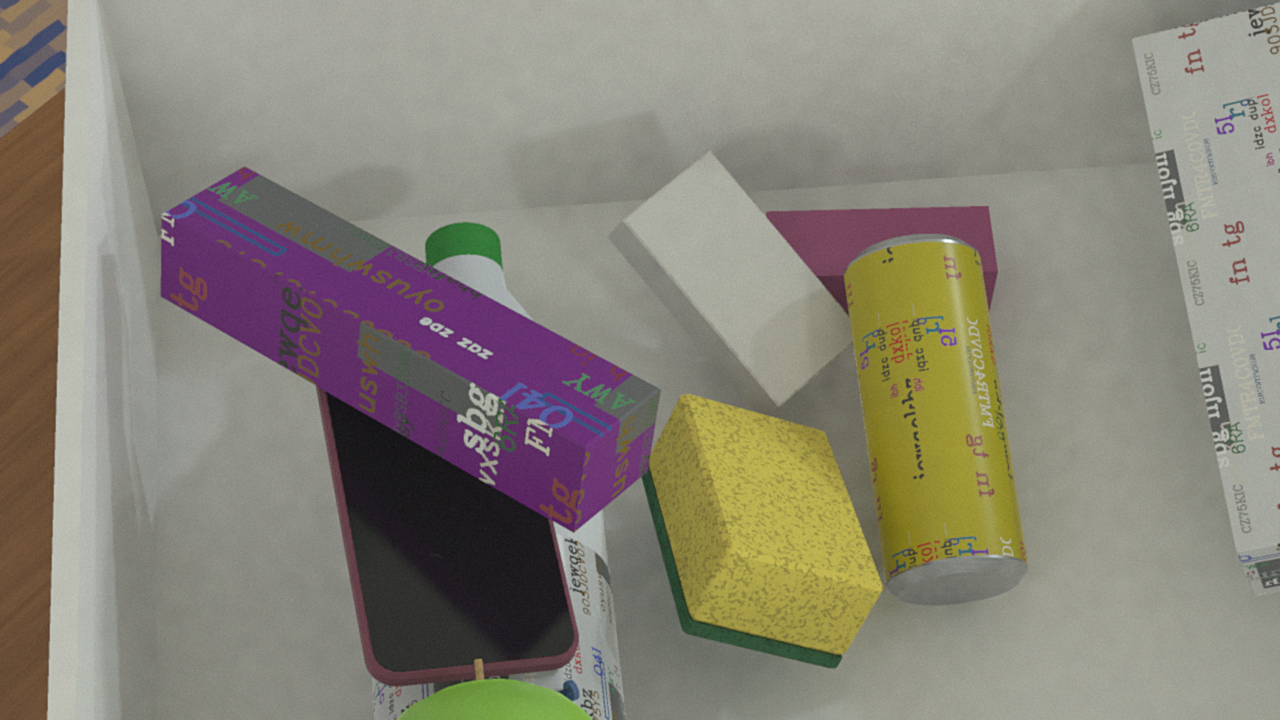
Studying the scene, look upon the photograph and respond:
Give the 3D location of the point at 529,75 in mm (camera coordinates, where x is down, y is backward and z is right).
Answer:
(-112, -1022, -44)

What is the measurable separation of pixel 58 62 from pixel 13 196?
1.16 meters

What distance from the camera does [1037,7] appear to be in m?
1.02

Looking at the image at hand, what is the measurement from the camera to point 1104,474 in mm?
1023

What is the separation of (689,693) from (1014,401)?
0.19 meters

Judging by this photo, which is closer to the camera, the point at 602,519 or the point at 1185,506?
the point at 602,519

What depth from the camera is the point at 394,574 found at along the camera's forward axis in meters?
0.88

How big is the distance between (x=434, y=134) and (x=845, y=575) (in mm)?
265

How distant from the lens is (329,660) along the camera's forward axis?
973 mm

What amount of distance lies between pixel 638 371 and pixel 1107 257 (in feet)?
0.67

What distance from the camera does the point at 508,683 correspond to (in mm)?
795

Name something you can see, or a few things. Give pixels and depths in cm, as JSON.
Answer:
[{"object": "sponge", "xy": [758, 533], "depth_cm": 91.0}, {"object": "box", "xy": [734, 284], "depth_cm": 100.5}]

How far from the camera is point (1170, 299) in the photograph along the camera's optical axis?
1071mm

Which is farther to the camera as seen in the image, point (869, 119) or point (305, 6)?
point (869, 119)

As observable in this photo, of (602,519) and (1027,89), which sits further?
(1027,89)

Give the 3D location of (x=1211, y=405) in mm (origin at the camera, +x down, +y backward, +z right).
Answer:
(16, -929, 205)

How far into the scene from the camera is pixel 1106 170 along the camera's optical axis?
1108mm

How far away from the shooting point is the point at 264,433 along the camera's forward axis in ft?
3.38
